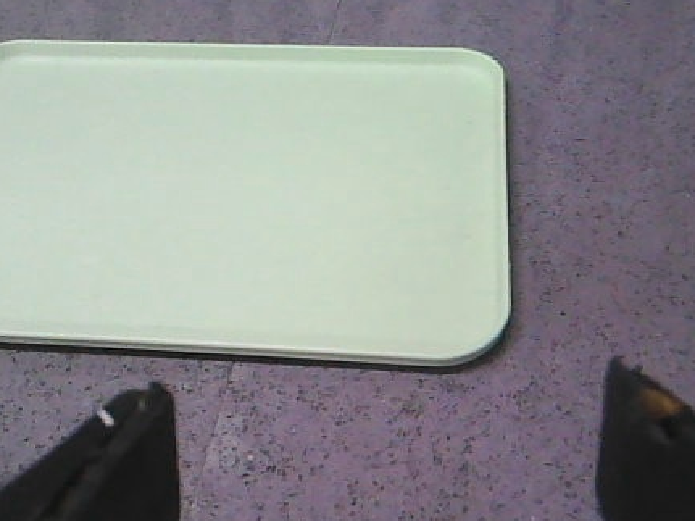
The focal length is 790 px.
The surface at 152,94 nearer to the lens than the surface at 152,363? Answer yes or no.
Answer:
No
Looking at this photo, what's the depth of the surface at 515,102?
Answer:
511 millimetres
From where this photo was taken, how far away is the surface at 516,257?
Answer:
413 millimetres
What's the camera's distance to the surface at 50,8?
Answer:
647 millimetres
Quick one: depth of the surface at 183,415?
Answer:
361 millimetres
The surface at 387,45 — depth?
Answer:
573 millimetres
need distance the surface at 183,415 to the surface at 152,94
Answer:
257 millimetres
